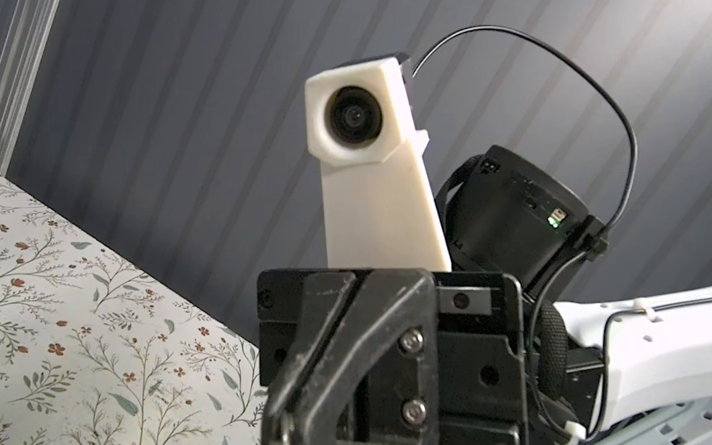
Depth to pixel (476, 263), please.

About 9.8 in.

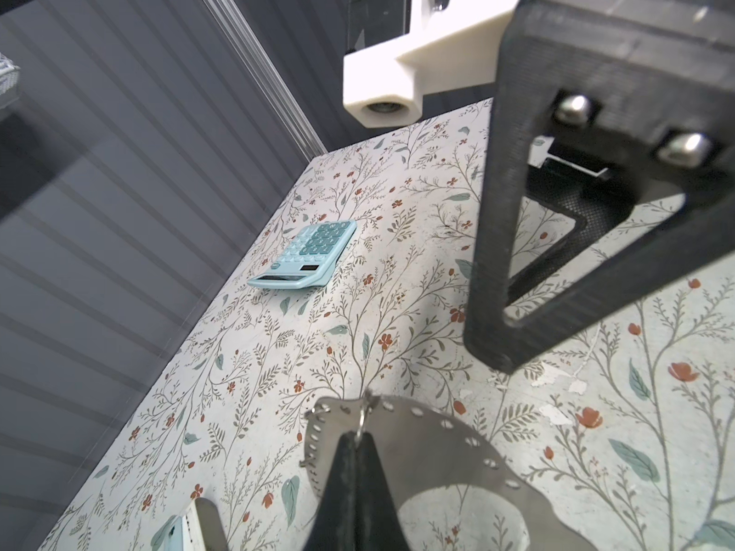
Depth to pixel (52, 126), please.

About 16.4 in.

